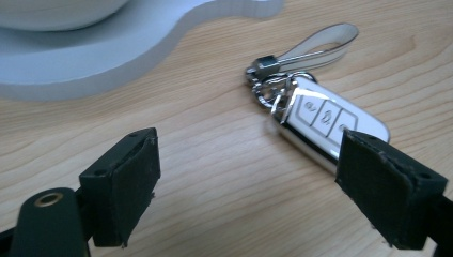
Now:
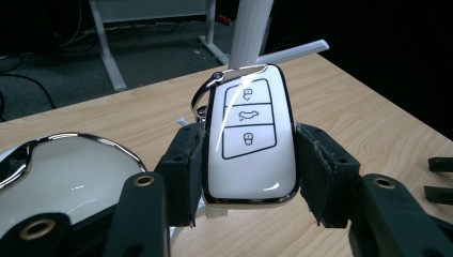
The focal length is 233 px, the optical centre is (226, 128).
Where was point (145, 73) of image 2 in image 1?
out of view
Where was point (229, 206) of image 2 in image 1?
moved
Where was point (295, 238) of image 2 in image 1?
[367, 66]
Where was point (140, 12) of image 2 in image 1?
out of view
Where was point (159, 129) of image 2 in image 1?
out of view
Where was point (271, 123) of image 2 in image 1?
moved
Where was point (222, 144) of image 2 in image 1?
moved
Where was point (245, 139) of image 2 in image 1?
moved
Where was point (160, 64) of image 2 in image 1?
out of view
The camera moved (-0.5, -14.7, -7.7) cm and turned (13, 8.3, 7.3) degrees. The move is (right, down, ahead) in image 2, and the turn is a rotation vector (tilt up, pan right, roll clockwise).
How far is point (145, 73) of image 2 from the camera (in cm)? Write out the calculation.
Match in image 1: out of view, so can't triangulate
Depth ≈ 149.7 cm
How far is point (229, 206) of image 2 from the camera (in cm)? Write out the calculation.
Match in image 1: it moved, so can't triangulate
Depth ≈ 9.3 cm
